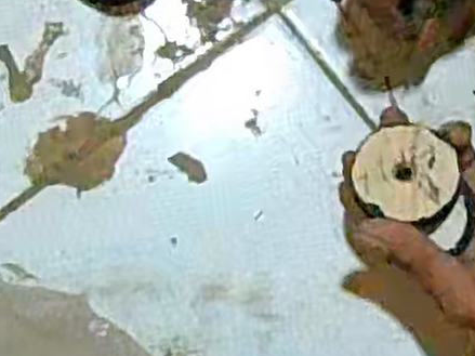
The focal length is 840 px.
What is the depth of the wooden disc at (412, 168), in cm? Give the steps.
Endpoints: (350, 173), (460, 173)
Physical size ≈ 5.2 cm
Apparent size = 460 - 350 = 110 px
Depth = focal length * physical size / apparent size = 840 * 5.2 / 110 = 39.7 cm
